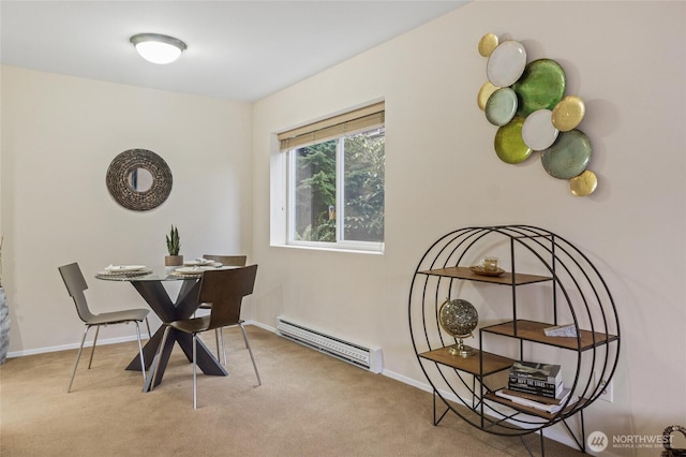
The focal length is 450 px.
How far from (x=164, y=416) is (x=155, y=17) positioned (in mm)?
2292

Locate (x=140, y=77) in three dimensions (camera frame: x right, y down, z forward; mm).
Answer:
(-1721, -1282, 3828)

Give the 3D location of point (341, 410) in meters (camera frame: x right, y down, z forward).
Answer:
(-0.01, 1.01, 2.50)

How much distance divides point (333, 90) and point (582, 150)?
81.6 inches

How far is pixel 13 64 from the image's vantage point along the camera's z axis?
349cm

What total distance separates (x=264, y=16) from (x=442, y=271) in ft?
5.95

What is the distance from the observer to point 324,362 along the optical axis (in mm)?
3348

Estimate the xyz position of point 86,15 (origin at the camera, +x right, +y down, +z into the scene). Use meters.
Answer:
(-1.51, -1.25, 2.65)

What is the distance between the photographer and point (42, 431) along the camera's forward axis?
7.38ft

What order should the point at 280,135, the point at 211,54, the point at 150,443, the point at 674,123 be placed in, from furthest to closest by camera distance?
the point at 280,135 > the point at 211,54 > the point at 150,443 > the point at 674,123

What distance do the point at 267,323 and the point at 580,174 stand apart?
10.5ft

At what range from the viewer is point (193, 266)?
3.17 meters

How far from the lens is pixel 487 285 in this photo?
2465 mm

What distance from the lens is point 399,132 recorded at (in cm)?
296

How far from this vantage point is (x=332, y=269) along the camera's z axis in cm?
357

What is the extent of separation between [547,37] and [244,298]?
11.7 ft

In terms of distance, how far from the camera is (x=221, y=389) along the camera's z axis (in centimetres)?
280

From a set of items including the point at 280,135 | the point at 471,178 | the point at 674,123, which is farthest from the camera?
the point at 280,135

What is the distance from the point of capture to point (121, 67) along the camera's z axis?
11.6 ft

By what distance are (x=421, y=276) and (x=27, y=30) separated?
9.70ft

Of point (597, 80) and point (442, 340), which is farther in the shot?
point (442, 340)

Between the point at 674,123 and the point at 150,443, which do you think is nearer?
the point at 674,123

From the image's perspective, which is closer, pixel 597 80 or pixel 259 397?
pixel 597 80
